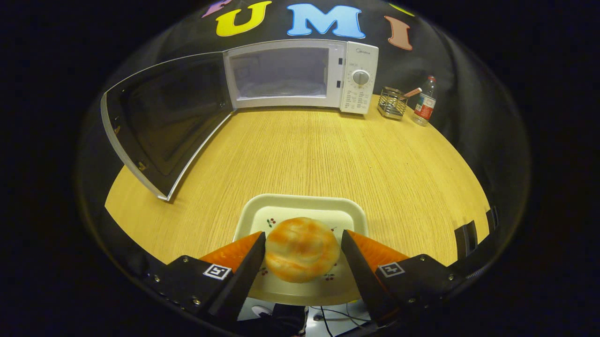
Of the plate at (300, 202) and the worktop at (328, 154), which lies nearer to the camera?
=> plate
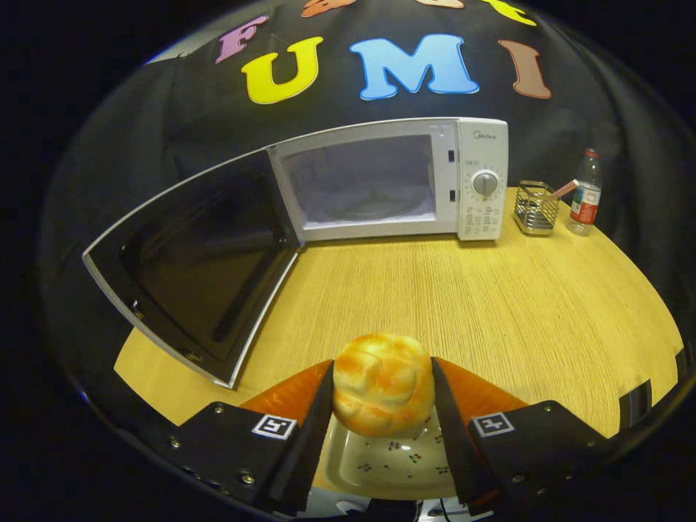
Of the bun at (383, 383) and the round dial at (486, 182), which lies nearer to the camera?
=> bun
